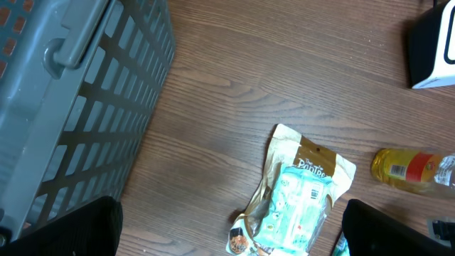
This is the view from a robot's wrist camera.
How far into the scene is the grey basket seen at (94, 82), counting from the camera?
6.9 inches.

What's the fingertip-to-target distance if the target is the bottle seen at (416, 171)?
13.3 inches.

Is the grey basket seen at (94, 82) on the gripper's right or left side?
Left.

